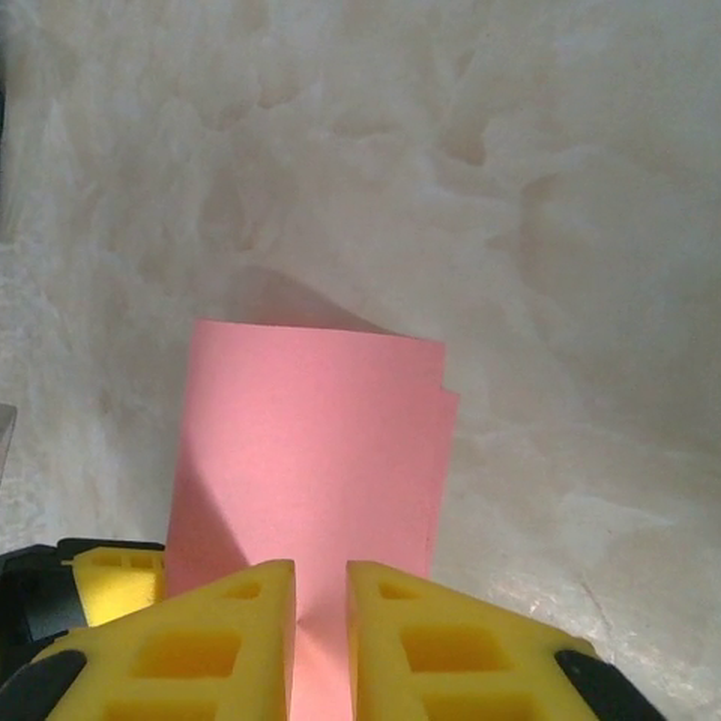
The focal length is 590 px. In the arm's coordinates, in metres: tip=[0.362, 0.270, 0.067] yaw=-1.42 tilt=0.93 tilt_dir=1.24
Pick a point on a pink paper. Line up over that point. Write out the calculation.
Pink paper: at (316, 431)
Where the gripper would land: (513, 515)
Error right in the picture ≈ -0.062 m
Error up in the picture ≈ 0.010 m
Picture right, in the arm's axes = (cos(yaw), sin(yaw)) = (cos(-1.42), sin(-1.42)) = (0.150, -0.989)
Picture up, in the arm's axes = (-sin(yaw), cos(yaw)) = (0.989, 0.150)
Move = error right · picture right + error up · picture up = -0.062 · (0.150, -0.989) + 0.010 · (0.989, 0.150) = (0.001, 0.063) m
Target = tip + move = (0.362, 0.270) + (0.001, 0.063) = (0.363, 0.333) m
Distance to move = √(0.001² + 0.063²) = 0.063 m
Lined up before moving (within 0.02 m)? 0.063 ≥ 0.02, so no
